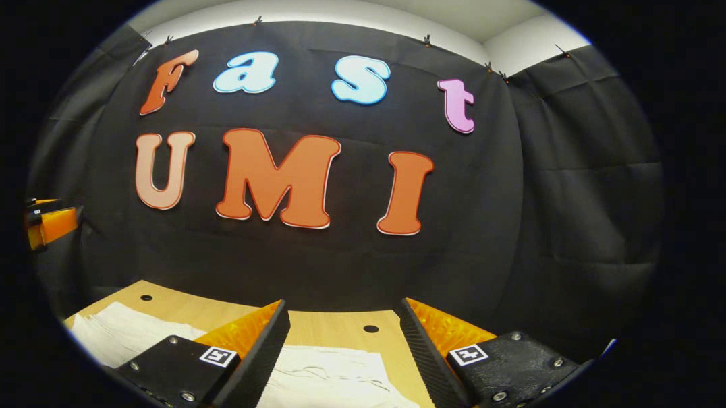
**Question:** The black cloth wall at (515, 232) — depth? Give it in mm. A rough figure will do.
**Answer:** 1013mm

**Question:** Estimate depth: pixel (425, 95). Give it in mm. A rough figure will do.
**Answer:** 730mm

**Question:** Please give distance of pixel (183, 265) from the black cloth wall at (515, 232). Give it in mm. A rough figure will do.
**Answer:** 1585mm

**Question:** What's the distance from my viewpoint to the wooden table at (340, 326)? Give it in mm. A rough figure will do.
**Answer:** 624mm

